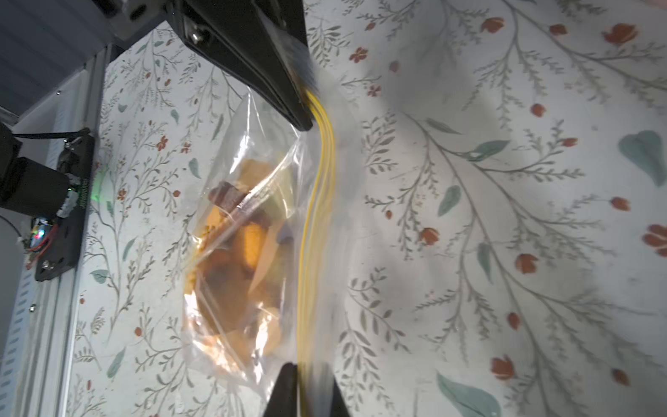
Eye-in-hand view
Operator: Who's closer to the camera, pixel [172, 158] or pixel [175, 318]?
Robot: pixel [175, 318]
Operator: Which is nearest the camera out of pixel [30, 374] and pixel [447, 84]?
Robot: pixel [447, 84]
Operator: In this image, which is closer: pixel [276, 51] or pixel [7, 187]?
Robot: pixel [276, 51]
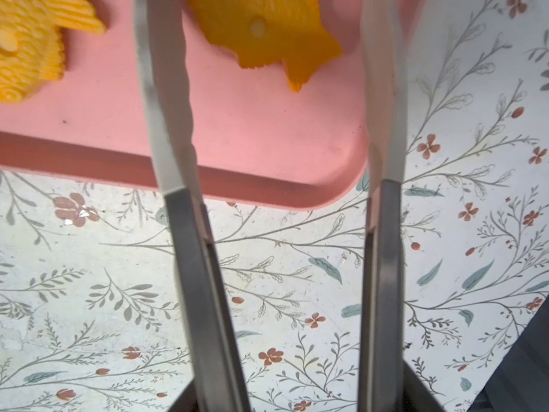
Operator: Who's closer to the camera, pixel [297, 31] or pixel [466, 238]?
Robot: pixel [297, 31]
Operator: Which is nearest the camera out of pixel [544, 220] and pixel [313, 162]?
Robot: pixel [313, 162]
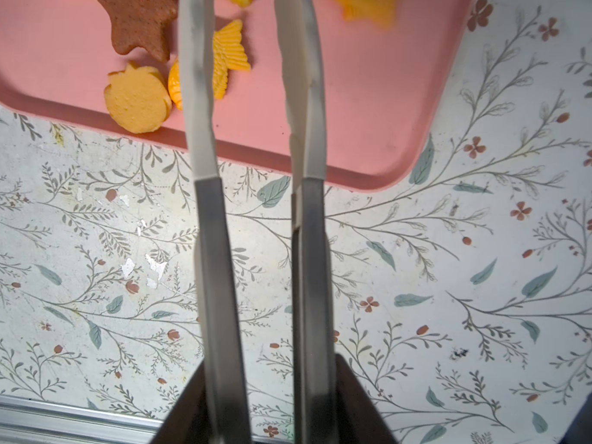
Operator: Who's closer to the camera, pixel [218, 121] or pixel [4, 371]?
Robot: pixel [218, 121]
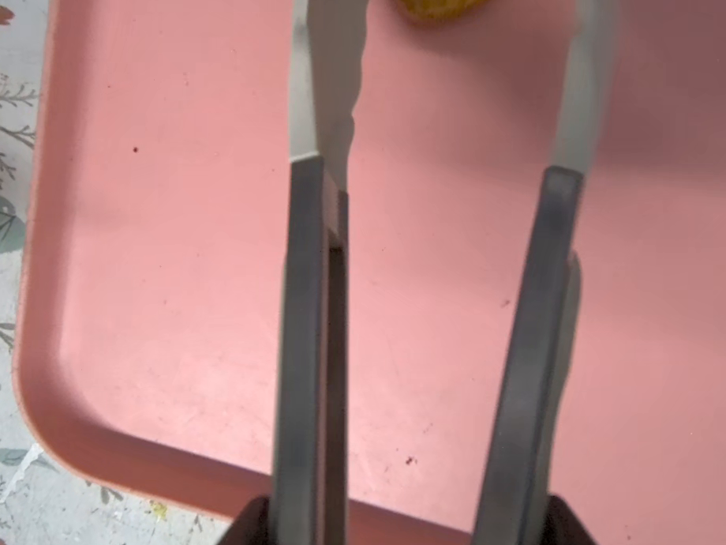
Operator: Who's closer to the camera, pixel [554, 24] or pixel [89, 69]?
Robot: pixel [554, 24]
